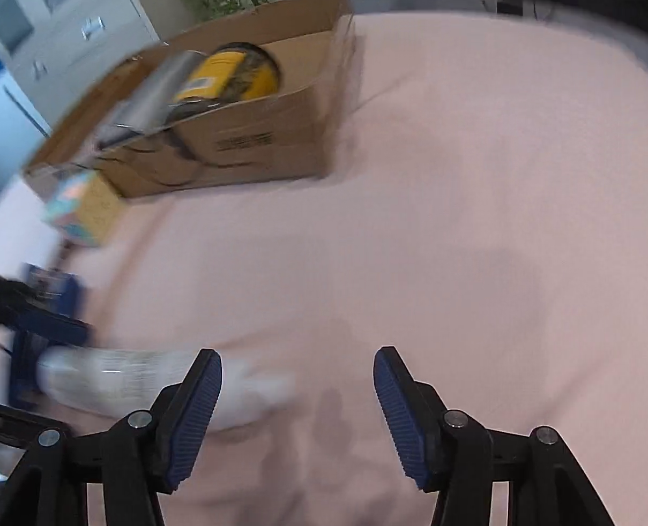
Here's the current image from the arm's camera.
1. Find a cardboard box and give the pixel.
(x=242, y=143)
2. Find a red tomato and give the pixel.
I don't see any red tomato in this image.
